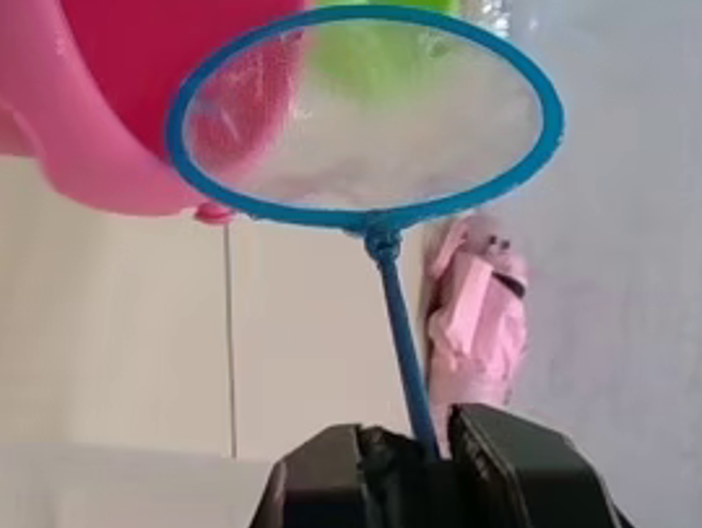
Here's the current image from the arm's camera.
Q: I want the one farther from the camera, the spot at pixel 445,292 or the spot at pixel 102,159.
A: spot at pixel 445,292
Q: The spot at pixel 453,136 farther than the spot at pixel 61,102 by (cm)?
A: 2.8
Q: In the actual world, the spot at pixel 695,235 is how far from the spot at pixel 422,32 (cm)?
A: 62.3
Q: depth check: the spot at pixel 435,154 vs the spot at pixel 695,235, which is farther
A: spot at pixel 695,235
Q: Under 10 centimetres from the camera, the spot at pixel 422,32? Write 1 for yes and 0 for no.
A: 0
